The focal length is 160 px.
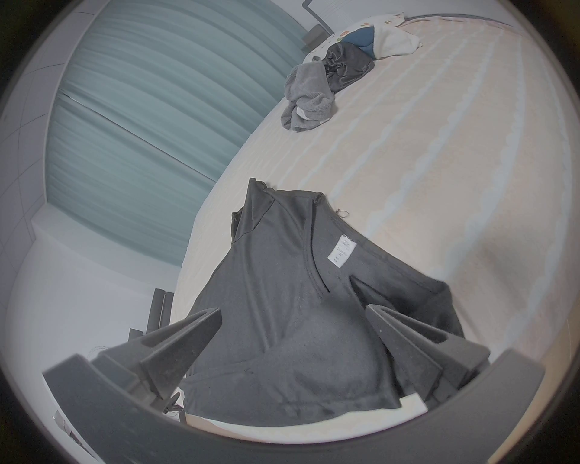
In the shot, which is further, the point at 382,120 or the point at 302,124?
the point at 302,124

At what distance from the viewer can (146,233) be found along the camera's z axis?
155.8 cm

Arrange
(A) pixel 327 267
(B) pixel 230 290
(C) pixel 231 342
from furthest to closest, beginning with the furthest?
(B) pixel 230 290, (C) pixel 231 342, (A) pixel 327 267

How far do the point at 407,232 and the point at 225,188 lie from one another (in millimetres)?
843

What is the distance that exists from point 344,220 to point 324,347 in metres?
0.14

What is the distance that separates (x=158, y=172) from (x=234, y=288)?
1.63 meters

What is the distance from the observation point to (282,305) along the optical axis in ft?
0.63

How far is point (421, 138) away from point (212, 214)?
85.1cm

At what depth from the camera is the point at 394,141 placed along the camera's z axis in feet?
0.53

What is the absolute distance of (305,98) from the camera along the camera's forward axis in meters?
0.30

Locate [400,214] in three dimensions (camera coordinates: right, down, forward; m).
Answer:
(0.108, -0.017, 0.131)

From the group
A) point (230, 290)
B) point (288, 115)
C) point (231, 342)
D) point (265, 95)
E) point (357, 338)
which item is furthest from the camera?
point (265, 95)

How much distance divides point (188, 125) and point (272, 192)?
1427 millimetres

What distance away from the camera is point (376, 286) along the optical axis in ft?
0.41

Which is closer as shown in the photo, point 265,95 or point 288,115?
point 288,115

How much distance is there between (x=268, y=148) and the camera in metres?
0.52

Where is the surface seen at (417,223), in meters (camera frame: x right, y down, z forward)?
(0.116, -0.008, 0.117)

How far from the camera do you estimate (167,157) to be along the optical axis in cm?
114.2

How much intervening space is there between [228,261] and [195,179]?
1.41m

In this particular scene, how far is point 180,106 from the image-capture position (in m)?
0.92

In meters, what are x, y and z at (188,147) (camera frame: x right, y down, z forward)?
(-0.926, -0.773, 1.163)

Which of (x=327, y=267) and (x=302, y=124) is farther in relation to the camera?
(x=302, y=124)

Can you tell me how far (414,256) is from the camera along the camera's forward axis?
0.11 m
